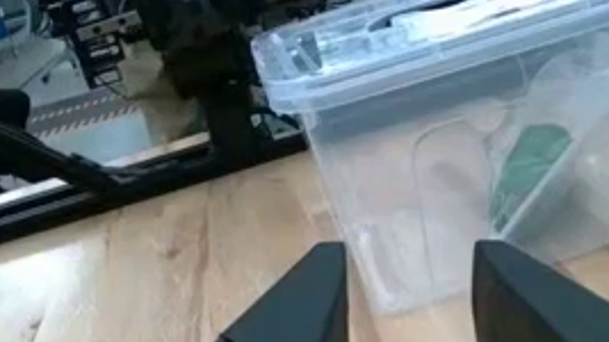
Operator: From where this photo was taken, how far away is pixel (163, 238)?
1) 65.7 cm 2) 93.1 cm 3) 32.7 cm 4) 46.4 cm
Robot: 1
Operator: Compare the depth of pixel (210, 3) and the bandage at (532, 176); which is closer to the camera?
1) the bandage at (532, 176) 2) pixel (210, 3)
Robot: 1
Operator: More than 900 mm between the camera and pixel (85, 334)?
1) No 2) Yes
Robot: 1
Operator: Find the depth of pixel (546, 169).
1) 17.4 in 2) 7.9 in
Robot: 1
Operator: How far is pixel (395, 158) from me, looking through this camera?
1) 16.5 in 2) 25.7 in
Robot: 1
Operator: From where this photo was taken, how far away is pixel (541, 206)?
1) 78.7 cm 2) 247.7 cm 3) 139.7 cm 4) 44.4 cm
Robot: 4
